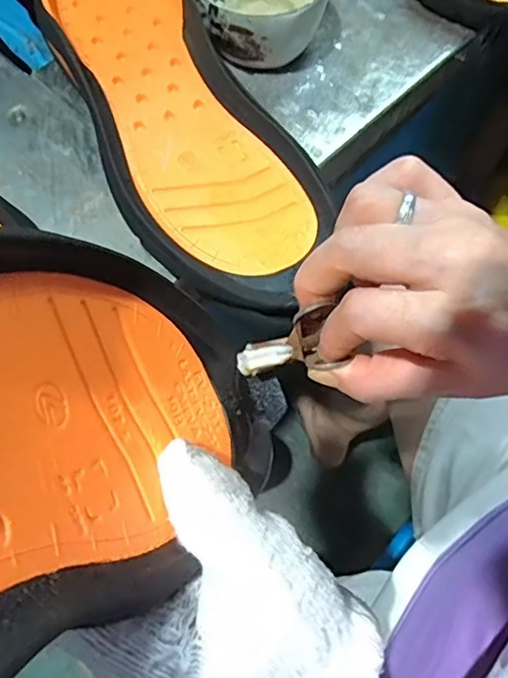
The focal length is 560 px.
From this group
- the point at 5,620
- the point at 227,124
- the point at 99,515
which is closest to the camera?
the point at 5,620

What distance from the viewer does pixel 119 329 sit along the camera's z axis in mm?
205

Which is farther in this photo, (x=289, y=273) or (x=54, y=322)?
(x=289, y=273)

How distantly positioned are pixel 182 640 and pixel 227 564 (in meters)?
0.03

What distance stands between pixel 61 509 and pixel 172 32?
350 mm

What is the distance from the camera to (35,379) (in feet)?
0.52

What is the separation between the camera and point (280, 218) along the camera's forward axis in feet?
1.15

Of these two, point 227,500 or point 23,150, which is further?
point 23,150

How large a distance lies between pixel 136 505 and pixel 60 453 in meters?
0.04

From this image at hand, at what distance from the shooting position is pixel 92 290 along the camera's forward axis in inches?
7.59

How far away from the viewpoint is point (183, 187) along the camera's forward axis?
35.2 cm

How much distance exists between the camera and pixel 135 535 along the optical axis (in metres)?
0.18

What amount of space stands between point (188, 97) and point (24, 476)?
0.994 feet

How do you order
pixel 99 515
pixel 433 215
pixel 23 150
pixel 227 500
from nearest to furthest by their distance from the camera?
pixel 99 515, pixel 227 500, pixel 433 215, pixel 23 150

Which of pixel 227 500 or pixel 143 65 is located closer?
pixel 227 500

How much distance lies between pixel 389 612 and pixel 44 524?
32.0cm

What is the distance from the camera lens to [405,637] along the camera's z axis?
349 mm

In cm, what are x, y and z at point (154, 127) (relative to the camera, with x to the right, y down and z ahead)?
(-6.6, -14.0, 36.1)

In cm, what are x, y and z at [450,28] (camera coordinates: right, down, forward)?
(17.0, -26.8, 47.0)

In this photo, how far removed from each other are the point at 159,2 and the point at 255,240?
0.20 meters

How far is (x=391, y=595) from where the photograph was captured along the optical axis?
39.9 cm

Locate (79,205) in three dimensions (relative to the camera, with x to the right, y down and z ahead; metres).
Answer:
(-0.131, -0.100, 0.410)

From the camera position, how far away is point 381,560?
24.01 inches
